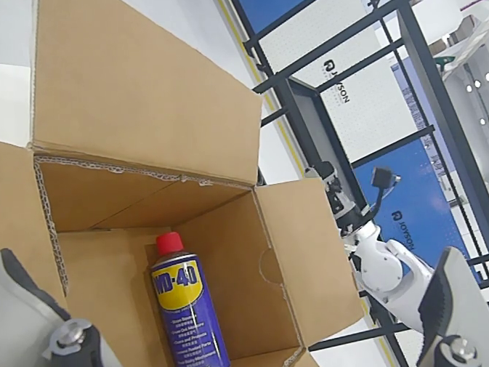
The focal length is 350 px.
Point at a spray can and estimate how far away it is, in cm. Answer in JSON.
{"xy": [180, 287], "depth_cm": 43.7}
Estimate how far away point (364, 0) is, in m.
2.67
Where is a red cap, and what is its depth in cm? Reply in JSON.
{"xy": [167, 242], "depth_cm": 45.3}
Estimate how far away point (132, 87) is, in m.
0.27
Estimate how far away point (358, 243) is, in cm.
64.9
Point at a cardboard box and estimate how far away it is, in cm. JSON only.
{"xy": [144, 138], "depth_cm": 28.5}
